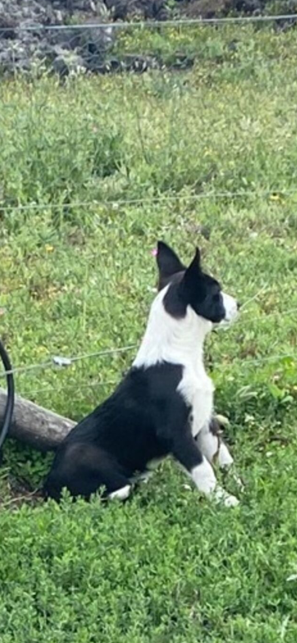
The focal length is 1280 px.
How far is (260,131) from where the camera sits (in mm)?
10098

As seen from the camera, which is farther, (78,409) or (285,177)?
(285,177)

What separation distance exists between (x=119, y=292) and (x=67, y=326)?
1.90ft

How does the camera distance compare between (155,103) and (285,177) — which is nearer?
(285,177)

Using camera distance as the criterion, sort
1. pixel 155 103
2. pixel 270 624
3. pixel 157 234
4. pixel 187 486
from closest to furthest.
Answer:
1. pixel 270 624
2. pixel 187 486
3. pixel 157 234
4. pixel 155 103

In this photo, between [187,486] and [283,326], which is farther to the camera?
[283,326]

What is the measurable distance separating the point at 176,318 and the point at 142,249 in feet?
8.58

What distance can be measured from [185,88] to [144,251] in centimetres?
408

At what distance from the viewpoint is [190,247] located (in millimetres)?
8108

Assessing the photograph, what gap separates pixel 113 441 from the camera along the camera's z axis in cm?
544

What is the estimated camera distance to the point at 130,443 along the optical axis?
543 cm

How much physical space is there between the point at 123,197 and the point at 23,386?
2.96 m

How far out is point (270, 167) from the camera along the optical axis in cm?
935

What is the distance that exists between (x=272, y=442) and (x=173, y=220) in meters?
2.98

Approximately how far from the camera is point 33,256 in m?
8.09

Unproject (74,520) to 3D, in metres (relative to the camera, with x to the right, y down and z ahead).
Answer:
(-0.29, 0.77, 5.04)

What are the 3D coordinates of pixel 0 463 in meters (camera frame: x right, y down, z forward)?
(-0.67, 0.64, 5.88)

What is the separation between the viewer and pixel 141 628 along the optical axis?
4.43 m

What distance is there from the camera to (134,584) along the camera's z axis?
4.64 m

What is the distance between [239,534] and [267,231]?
3.76 metres

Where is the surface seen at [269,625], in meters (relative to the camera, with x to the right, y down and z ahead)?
(0.41, 1.03, 4.41)

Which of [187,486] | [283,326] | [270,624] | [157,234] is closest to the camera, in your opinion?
[270,624]

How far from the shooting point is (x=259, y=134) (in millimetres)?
10037
